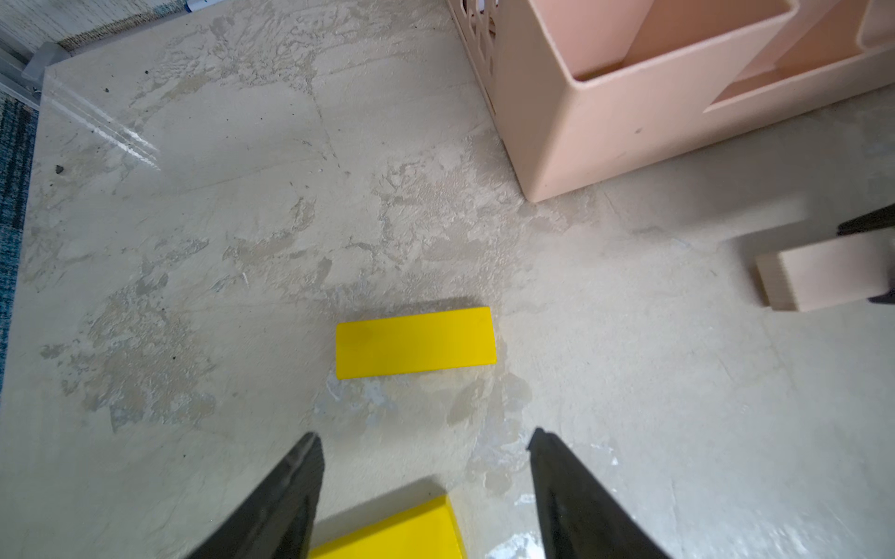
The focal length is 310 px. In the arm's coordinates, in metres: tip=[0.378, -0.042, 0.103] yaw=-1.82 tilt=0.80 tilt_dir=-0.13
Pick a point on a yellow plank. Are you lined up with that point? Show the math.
Yellow plank: at (436, 340)
Where the gripper would land, going straight down: (455, 420)
Gap right in the image ≈ -0.009 m
Gap up in the image ≈ 0.039 m
Image right, in the arm's axes = (cos(yaw), sin(yaw)) = (cos(-1.82), sin(-1.82)) = (-0.247, -0.969)
Image up, in the arm's axes = (-sin(yaw), cos(yaw)) = (0.969, -0.247)
Move = gap right · image right + gap up · image up = -0.009 · (-0.247, -0.969) + 0.039 · (0.969, -0.247) = (0.040, -0.001) m
Target = tip + move = (0.378, -0.042) + (0.040, -0.001) = (0.418, -0.043) m
Length of the move = √(0.040² + (-0.001)²) = 0.040 m
Lined up (within 0.02 m)? 0.040 ≥ 0.02, so no
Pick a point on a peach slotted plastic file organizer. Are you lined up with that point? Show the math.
Peach slotted plastic file organizer: at (616, 84)
Where the gripper would land, going straight down: (455, 420)
Gap right in the image ≈ 0.068 m
Gap up in the image ≈ 0.115 m
Image right, in the arm's axes = (cos(yaw), sin(yaw)) = (cos(-1.82), sin(-1.82)) = (-0.247, -0.969)
Image up, in the arm's axes = (-sin(yaw), cos(yaw)) = (0.969, -0.247)
Move = gap right · image right + gap up · image up = 0.068 · (-0.247, -0.969) + 0.115 · (0.969, -0.247) = (0.095, -0.094) m
Target = tip + move = (0.378, -0.042) + (0.095, -0.094) = (0.473, -0.136) m
Length of the move = √(0.095² + (-0.094)²) = 0.134 m
Lined up (within 0.02 m)? 0.134 ≥ 0.02, so no
